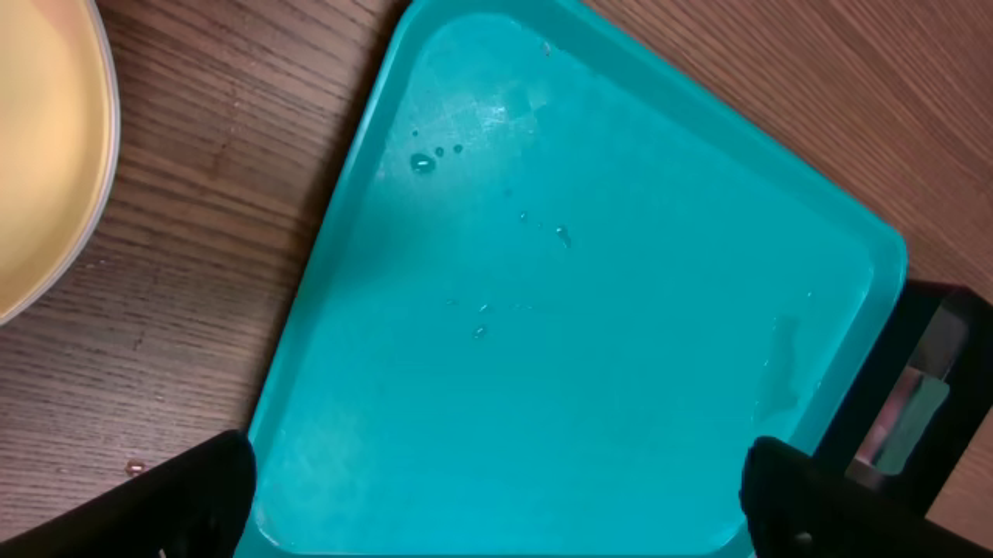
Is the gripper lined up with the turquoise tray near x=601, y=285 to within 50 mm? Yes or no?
no

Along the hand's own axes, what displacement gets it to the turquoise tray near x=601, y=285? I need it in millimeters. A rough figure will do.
right by 56 mm, down by 52 mm, forward by 176 mm

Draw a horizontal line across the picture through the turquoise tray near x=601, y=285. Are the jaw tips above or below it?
below

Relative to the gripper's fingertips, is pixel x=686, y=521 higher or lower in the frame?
lower

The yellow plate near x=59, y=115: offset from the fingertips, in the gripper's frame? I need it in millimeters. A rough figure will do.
left by 140 mm, up by 49 mm, forward by 95 mm

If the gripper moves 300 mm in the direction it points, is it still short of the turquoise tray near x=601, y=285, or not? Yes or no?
no

